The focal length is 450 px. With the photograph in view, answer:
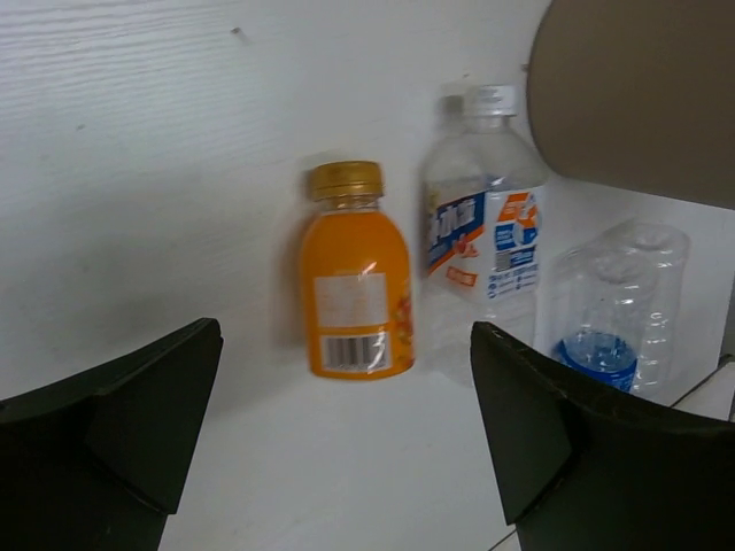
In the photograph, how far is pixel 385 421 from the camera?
14.04 inches

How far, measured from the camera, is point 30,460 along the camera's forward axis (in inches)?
2.61

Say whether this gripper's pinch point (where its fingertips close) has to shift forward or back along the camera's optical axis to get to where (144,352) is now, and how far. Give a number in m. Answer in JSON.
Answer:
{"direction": "back", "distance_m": 0.039}

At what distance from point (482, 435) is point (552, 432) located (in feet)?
1.22

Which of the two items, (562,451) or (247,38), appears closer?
(562,451)

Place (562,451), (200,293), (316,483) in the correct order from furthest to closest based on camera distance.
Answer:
(316,483), (200,293), (562,451)

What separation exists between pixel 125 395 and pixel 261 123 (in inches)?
7.37

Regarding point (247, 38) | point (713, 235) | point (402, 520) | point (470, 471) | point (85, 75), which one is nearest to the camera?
point (85, 75)

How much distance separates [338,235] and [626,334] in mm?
304

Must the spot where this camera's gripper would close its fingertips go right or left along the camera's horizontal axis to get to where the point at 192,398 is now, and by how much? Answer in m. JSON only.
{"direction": "left", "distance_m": 0.042}

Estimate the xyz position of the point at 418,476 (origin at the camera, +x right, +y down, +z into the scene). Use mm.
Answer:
(53, 175, 398)

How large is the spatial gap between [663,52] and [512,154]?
0.09 metres

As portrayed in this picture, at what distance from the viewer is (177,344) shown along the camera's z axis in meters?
0.12

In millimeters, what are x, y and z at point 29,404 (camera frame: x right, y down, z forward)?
(-58, 22, 79)

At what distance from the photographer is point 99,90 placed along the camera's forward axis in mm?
205

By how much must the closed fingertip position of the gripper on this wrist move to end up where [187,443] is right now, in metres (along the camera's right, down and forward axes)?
(-0.042, 0.029, -0.025)

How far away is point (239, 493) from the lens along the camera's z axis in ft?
1.01

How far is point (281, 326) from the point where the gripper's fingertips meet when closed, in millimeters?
144

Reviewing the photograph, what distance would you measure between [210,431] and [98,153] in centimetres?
17.4

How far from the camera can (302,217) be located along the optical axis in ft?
0.89

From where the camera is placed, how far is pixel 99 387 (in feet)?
0.29

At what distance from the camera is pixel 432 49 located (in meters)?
0.28

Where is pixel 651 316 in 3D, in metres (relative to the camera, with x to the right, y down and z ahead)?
(0.262, 0.032, 0.399)

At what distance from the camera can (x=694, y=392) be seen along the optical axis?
25.76 inches

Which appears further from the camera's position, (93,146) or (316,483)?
(316,483)

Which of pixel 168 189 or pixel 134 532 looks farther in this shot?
pixel 168 189

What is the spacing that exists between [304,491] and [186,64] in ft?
0.96
